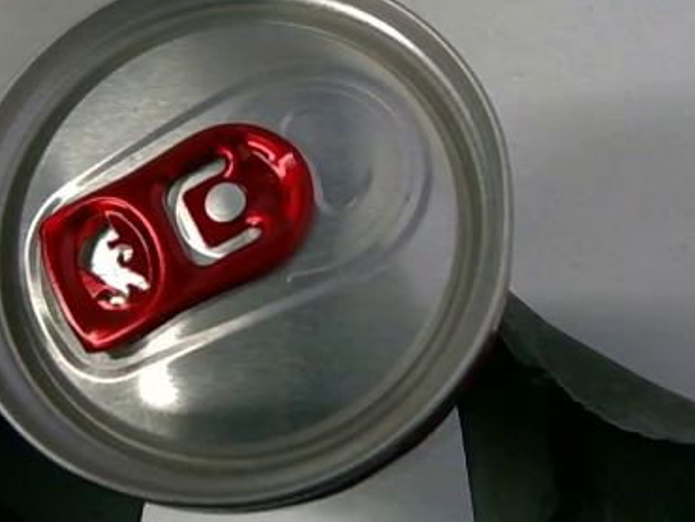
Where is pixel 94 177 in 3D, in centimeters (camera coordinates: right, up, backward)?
(-3.2, 1.1, -9.4)

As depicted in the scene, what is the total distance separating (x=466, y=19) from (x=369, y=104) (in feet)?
0.422

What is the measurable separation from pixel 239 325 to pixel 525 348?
38 mm

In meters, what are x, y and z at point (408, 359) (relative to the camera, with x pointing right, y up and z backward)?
(0.007, -0.011, -0.085)

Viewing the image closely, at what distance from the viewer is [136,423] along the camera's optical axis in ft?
0.280

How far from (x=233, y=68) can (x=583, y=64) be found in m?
0.132

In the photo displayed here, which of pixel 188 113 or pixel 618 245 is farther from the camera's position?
pixel 618 245

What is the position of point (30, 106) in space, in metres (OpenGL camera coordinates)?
(-0.042, 0.020, -0.095)

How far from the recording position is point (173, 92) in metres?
0.096

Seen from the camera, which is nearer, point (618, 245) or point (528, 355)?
point (528, 355)

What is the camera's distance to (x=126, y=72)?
9.8 cm

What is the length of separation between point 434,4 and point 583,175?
2.63 inches

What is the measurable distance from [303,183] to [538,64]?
13.4 cm

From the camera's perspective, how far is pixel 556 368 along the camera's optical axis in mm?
92

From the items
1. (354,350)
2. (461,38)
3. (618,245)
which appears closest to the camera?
(354,350)

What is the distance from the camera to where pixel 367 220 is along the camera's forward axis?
90 mm

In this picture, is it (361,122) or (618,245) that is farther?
(618,245)

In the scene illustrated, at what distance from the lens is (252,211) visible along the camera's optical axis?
8.9cm

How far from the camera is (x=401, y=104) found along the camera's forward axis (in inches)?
3.69

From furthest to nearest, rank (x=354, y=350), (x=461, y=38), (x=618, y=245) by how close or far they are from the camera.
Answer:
(x=461, y=38) → (x=618, y=245) → (x=354, y=350)

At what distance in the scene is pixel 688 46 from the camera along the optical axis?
7.56 inches

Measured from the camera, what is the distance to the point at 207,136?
0.091m

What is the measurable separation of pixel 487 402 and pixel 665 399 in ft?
0.106
